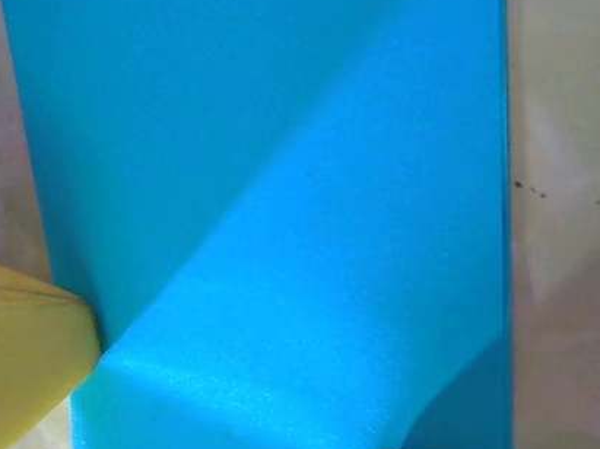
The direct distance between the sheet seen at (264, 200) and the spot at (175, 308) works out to 1.2 in.
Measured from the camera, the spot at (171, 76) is 4.1 in away.
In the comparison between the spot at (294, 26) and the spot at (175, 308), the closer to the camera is the spot at (294, 26).
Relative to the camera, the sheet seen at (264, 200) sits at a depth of 3.8 in.
